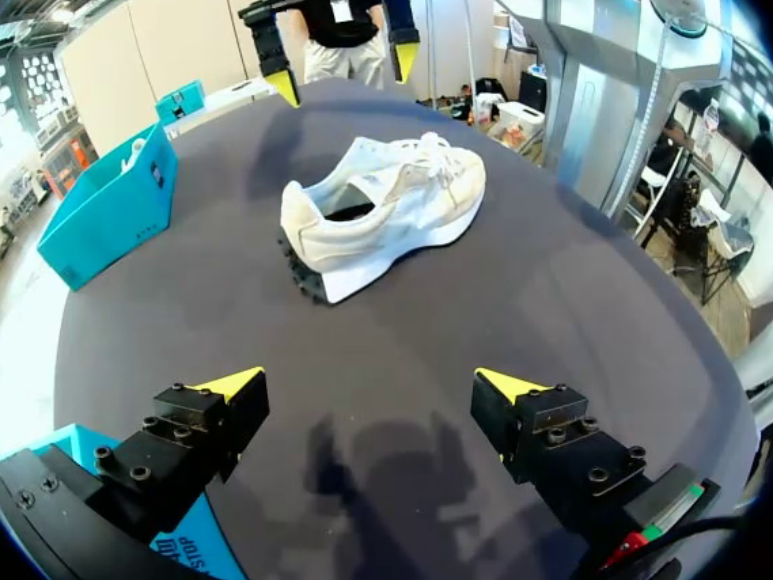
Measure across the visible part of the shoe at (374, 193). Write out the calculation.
Real span ≈ 13.0 cm
Edge pixels: (350, 148), (405, 253)
Span in the image = √((405 - 350)² + (253 - 148)²) = 119 px
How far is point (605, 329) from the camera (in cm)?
24.0
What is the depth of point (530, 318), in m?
0.265
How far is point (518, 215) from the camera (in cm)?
36.4
